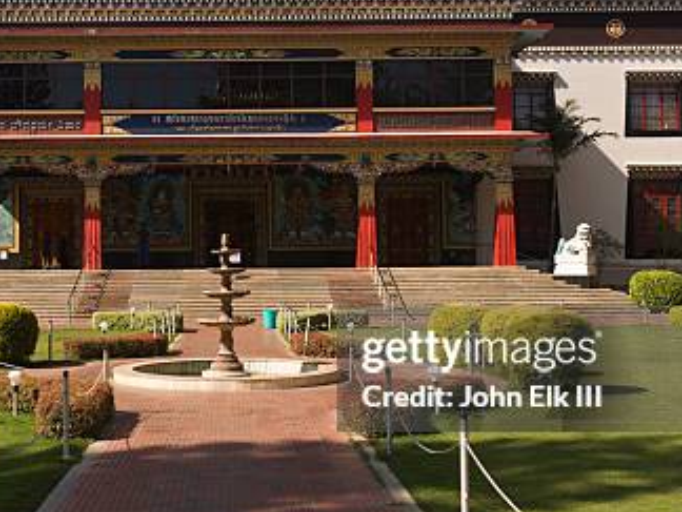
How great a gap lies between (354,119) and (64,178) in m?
11.0

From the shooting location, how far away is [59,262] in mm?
38085

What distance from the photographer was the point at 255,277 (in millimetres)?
33379

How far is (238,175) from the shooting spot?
38.6 metres

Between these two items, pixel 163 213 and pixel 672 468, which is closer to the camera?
pixel 672 468

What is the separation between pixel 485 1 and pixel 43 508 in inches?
1167

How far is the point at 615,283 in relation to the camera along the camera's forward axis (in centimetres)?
4066

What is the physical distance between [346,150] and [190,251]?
24.1ft

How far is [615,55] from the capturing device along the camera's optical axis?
1625 inches

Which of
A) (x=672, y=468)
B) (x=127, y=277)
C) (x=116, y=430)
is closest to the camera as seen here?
(x=672, y=468)

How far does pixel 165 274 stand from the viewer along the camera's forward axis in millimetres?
33264

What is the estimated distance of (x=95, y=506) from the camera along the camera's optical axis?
9.77m

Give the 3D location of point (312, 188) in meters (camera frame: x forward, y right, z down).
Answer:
(38.73, -1.06, -2.48)

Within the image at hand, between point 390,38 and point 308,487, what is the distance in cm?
2669

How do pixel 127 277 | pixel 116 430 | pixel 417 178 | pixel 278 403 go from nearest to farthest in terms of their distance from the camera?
pixel 116 430 < pixel 278 403 < pixel 127 277 < pixel 417 178

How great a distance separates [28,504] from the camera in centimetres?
971

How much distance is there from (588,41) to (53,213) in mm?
21431

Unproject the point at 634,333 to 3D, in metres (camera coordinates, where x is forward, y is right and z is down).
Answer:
(13.02, 3.47, 0.92)

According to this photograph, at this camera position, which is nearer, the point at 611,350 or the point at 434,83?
the point at 611,350

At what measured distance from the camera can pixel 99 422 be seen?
13.5 meters

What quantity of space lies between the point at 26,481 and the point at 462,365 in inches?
206

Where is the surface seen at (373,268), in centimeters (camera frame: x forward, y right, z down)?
(3393, 102, 40)

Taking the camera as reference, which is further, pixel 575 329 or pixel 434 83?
pixel 434 83
